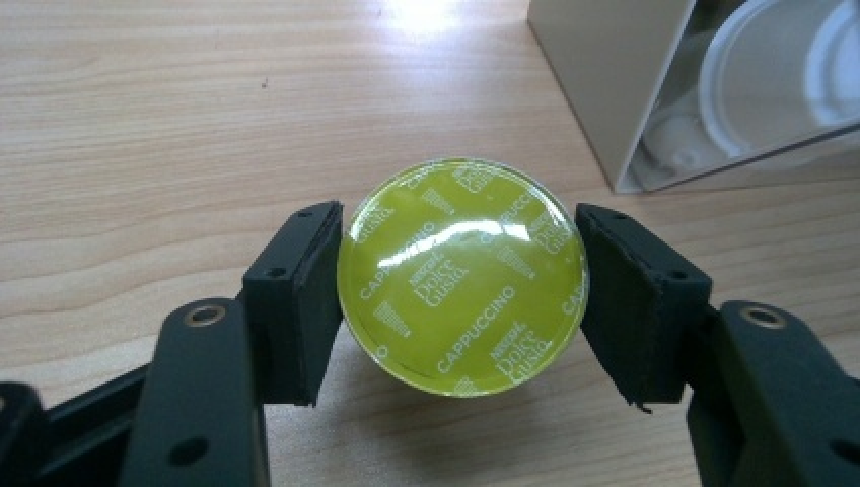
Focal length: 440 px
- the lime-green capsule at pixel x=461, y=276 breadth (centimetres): 4.8
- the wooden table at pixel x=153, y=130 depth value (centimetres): 17.6
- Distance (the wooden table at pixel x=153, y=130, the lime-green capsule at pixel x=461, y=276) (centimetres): 15.8
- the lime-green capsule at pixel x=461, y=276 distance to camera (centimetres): 8.3
